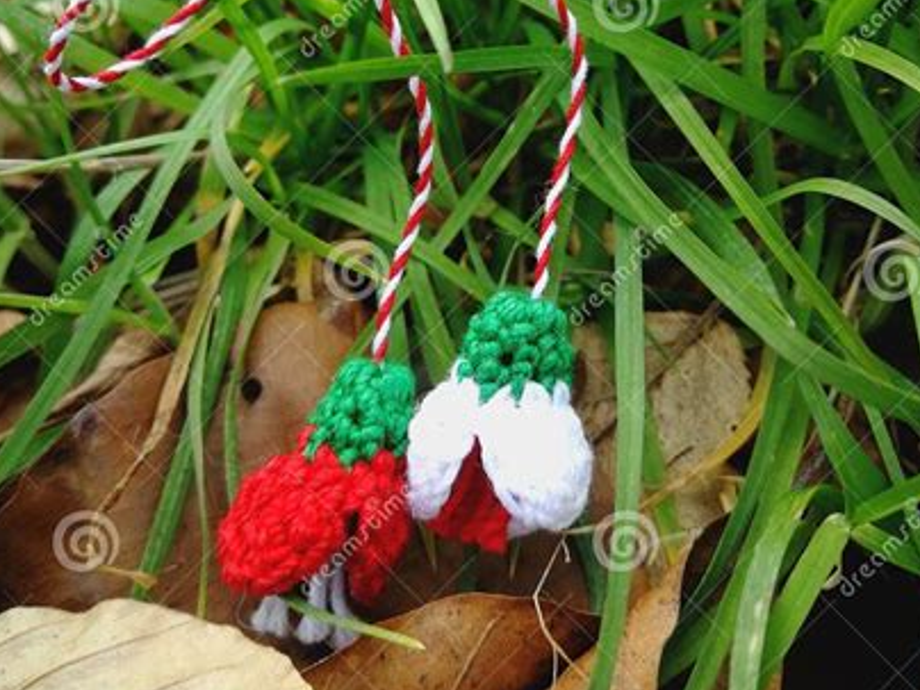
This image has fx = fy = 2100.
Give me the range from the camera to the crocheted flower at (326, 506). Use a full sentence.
In camera coordinates, the crocheted flower at (326, 506) has a depth of 20.4 cm.

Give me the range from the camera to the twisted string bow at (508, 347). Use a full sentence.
In camera coordinates, the twisted string bow at (508, 347) has a depth of 20.8 cm.

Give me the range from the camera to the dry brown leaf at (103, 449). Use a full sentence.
In camera coordinates, the dry brown leaf at (103, 449) has a depth of 22.9 cm.

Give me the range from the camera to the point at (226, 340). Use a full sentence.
In camera coordinates, the point at (226, 340) has a depth of 23.2 cm.

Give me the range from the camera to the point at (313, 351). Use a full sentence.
In camera coordinates, the point at (313, 351) has a depth of 23.3 cm.

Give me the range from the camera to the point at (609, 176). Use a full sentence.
In camera coordinates, the point at (609, 176) has a depth of 22.5 cm.

